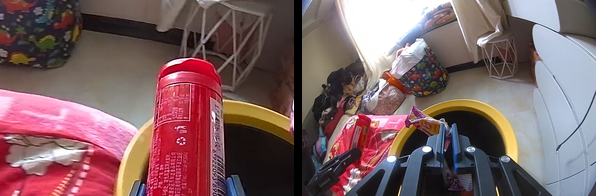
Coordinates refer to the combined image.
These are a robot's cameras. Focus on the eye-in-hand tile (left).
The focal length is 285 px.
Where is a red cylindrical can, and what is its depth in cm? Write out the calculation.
Location: (186, 158)
Edge pixels: (149, 155), (224, 159)
Span in the image = sqrt((224 - 149)^2 + (159 - 155)^2) = 75 px
Physical span: about 3.2 cm
Depth = focal length * physical span / span in the image = 285 * 3.2 / 75 = 12.2 cm
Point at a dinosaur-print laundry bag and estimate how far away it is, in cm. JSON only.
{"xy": [26, 17], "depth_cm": 89.8}
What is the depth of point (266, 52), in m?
1.398
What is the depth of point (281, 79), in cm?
124.5
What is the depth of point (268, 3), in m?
1.051
